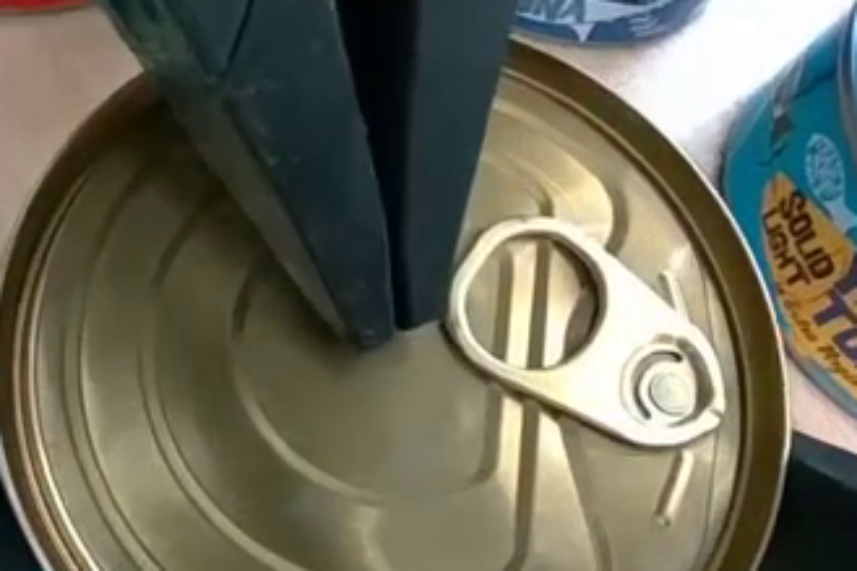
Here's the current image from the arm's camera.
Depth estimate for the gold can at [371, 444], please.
Roughly 8.6 centimeters
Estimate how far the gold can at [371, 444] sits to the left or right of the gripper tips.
Left by 0.5 centimeters
